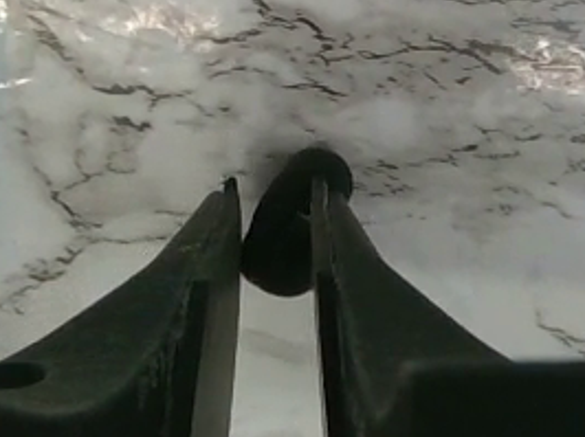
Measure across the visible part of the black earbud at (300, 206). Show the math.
Real span ≈ 2.8 cm
Opposite edges: (264, 288), (326, 150)
Apparent span = √((326 − 264)² + (288 − 150)²) = 151 px
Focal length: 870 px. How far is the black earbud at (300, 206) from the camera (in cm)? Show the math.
Distance = focal length × real span / apparent span = 870 × 2.8 / 151 = 16.1 cm
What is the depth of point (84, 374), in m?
0.076
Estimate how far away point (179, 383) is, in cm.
8.9
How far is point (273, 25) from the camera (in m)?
0.148
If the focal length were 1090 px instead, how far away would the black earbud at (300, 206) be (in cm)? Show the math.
Distance = focal length × real span / apparent span = 1090 × 2.8 / 151 = 20.2 cm
